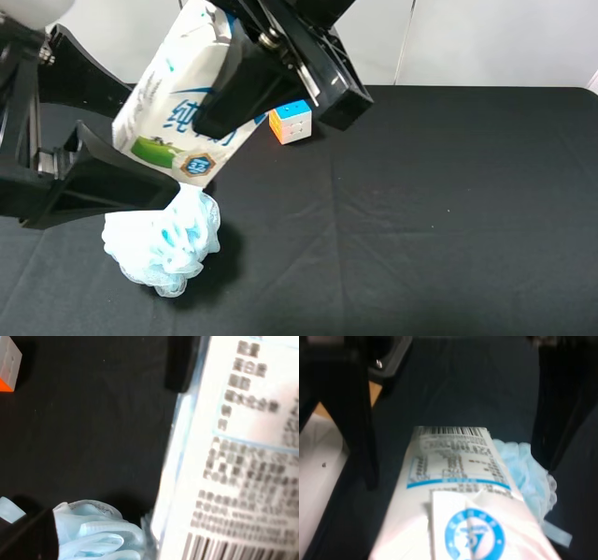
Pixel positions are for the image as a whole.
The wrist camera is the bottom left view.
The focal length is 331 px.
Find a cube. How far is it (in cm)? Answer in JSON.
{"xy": [8, 367], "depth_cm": 40.0}
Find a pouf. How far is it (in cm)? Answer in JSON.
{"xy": [98, 541], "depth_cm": 26.9}
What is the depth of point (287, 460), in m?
0.063
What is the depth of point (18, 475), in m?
0.380
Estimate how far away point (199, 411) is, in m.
0.062
